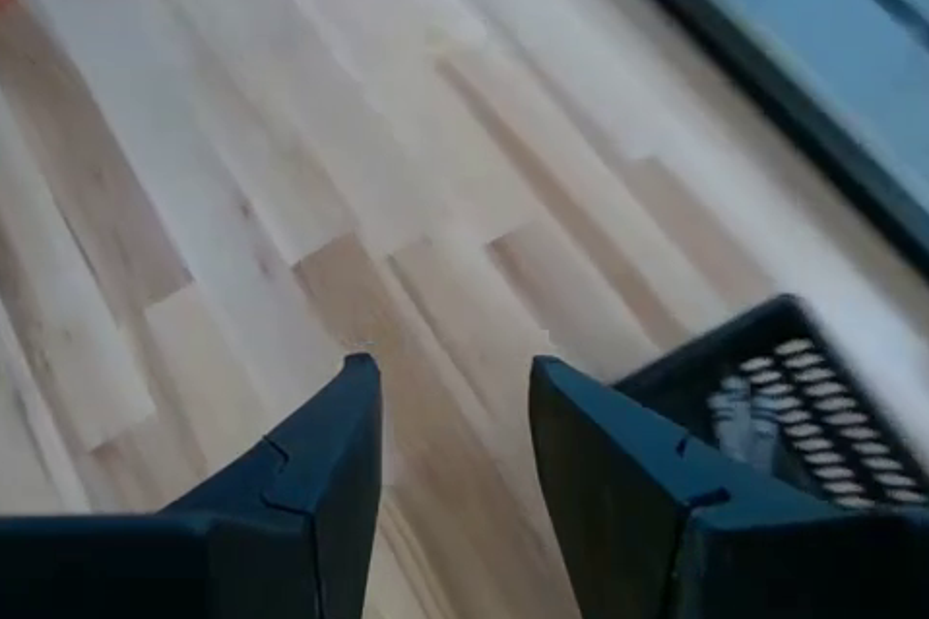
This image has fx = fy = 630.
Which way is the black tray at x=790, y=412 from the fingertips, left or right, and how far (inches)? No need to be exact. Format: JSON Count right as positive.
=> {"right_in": 6}
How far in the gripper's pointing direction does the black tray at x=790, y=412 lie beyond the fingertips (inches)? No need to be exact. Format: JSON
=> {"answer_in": 6}
